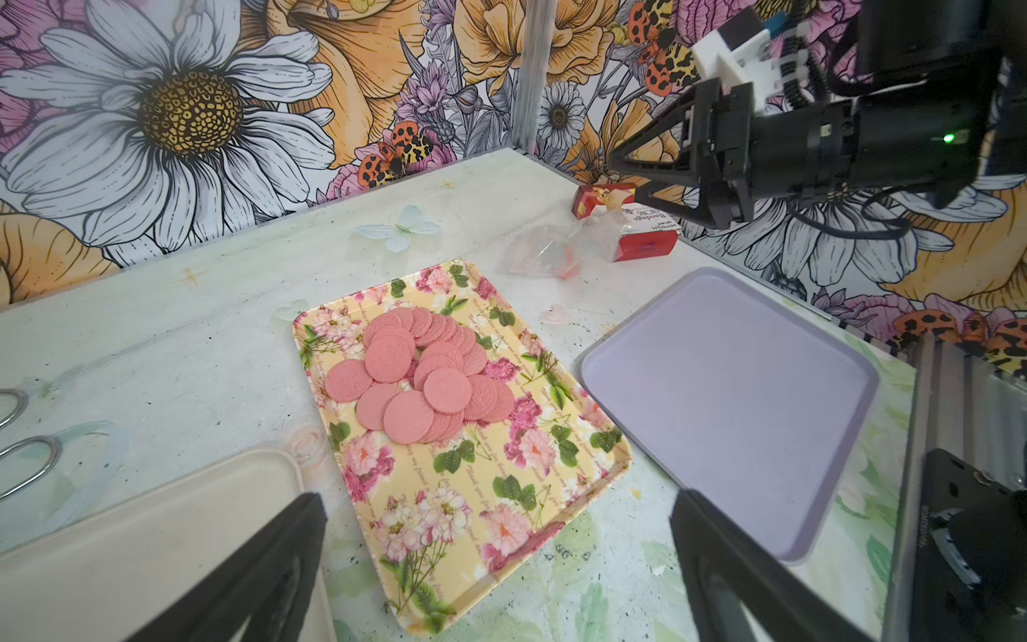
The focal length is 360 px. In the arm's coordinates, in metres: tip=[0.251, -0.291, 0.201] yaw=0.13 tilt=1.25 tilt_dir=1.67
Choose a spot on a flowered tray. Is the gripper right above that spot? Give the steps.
Flowered tray: pixel (461, 504)
Spot straight below the gripper: (472, 619)
Error right in the image ~ -0.013 m
Error up in the image ~ 0.066 m
Image right, in the arm's axes = (cos(yaw), sin(yaw)) = (cos(0.13), sin(0.13)) = (0.992, 0.130)
Image up, in the arm's axes = (-sin(yaw), cos(yaw)) = (-0.130, 0.992)
Move = error right * image right + error up * image up = -0.013 * (0.992, 0.130) + 0.066 * (-0.130, 0.992) = (-0.021, 0.064) m
Goal = tip + move = (0.251, -0.291) + (-0.021, 0.064) = (0.230, -0.227) m
Distance to move = sqrt((-0.021)**2 + 0.064**2) = 0.067 m
Lined up (within 0.02 m)? 0.067 >= 0.02, so no
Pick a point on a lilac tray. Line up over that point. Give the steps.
Lilac tray: pixel (736, 393)
Spot straight below the gripper: (472, 619)
Error right in the image ~ 0.268 m
Error up in the image ~ 0.179 m
Image right, in the arm's axes = (cos(yaw), sin(yaw)) = (cos(0.13), sin(0.13)) = (0.992, 0.130)
Image up, in the arm's axes = (-sin(yaw), cos(yaw)) = (-0.130, 0.992)
Move = error right * image right + error up * image up = 0.268 * (0.992, 0.130) + 0.179 * (-0.130, 0.992) = (0.243, 0.212) m
Goal = tip + move = (0.251, -0.291) + (0.243, 0.212) = (0.494, -0.079) m
Distance to move = sqrt(0.243**2 + 0.212**2) = 0.322 m
Lined up before moving (within 0.02 m)? 0.322 >= 0.02, so no
